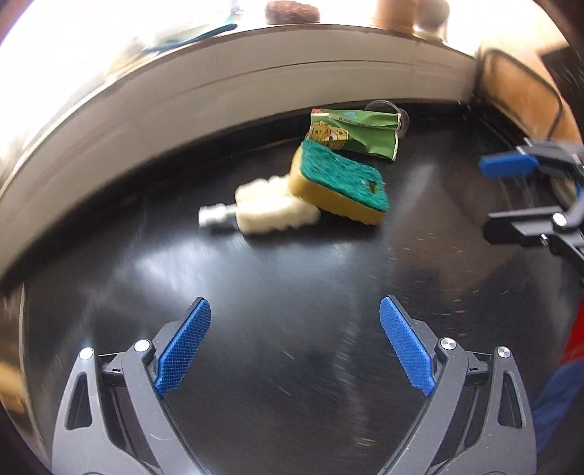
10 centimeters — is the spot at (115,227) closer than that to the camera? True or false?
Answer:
False.
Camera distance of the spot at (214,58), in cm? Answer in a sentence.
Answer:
Along the camera's viewing axis, the spot at (214,58) is 18.9 centimeters out.
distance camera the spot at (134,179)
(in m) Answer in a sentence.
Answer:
Relative to the camera, the spot at (134,179) sits at a depth of 0.258 meters.
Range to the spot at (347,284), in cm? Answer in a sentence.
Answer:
The z-distance from the camera to the spot at (347,284) is 19.3 centimeters.
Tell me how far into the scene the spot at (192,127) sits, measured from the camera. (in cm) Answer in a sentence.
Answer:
The spot at (192,127) sits 25.5 centimeters from the camera.
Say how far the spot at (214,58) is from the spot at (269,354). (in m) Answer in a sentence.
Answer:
The real-world distance between the spot at (214,58) and the spot at (269,354) is approximately 0.316 meters.
